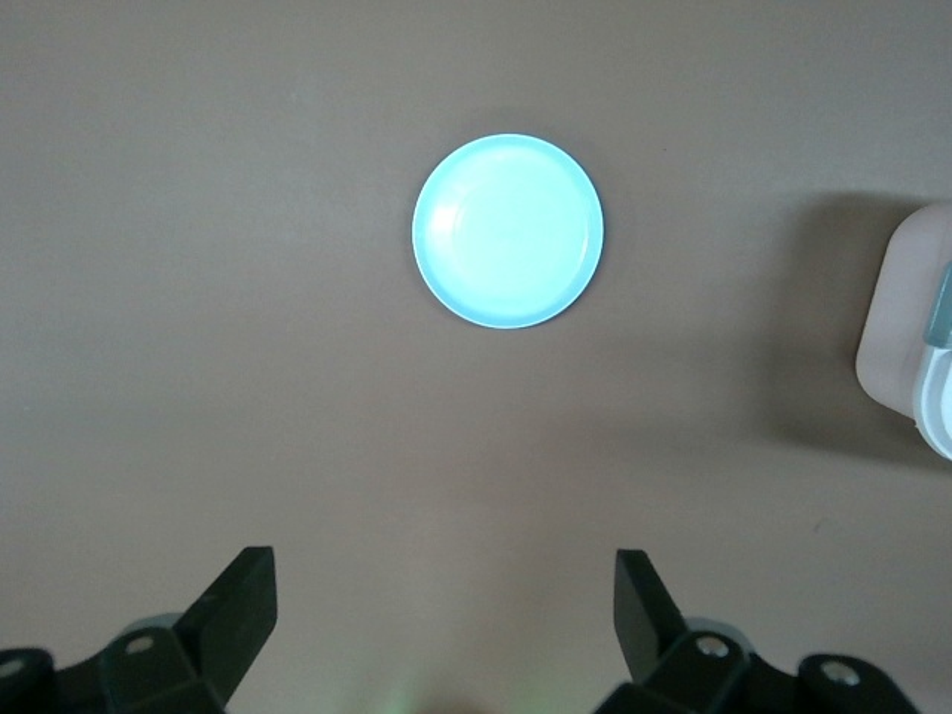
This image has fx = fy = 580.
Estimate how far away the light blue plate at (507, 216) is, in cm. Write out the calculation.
Physical size ≈ 18.6 cm
Edge pixels: (507, 134), (507, 327)
Size in the image = 327 − 134 = 193 px
Distance from the camera = focal length × physical size / size in the image = 580 × 18.6 / 193 = 55.9 cm
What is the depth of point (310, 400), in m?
0.621
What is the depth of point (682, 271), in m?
0.572
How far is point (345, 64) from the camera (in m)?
0.561
